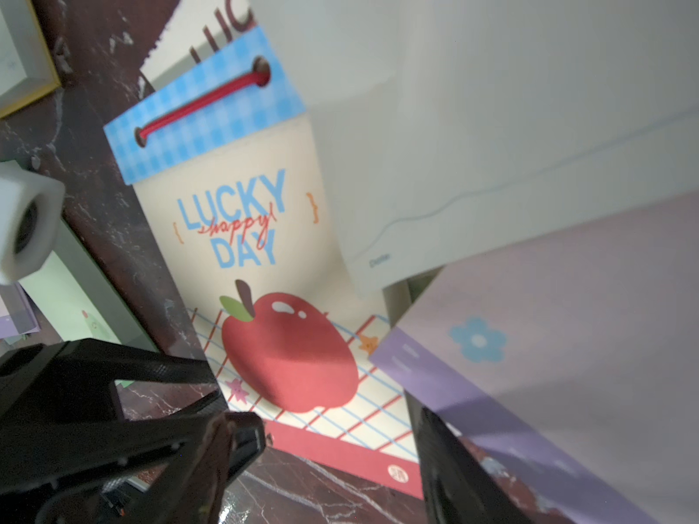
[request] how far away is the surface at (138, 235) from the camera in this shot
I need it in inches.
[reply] 5.7 inches
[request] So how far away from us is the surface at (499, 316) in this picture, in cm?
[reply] 7.6 centimeters
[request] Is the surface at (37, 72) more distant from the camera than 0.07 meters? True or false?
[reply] true
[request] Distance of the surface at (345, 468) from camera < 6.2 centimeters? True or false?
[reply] false
